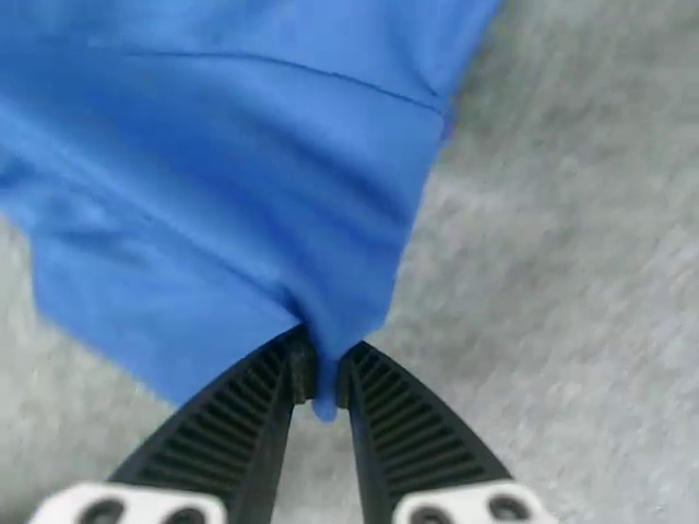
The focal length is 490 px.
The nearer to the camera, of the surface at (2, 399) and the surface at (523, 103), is the surface at (523, 103).
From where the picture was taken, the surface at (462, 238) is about 22 cm away.
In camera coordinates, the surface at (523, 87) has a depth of 19 cm.
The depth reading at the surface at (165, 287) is 20 cm.
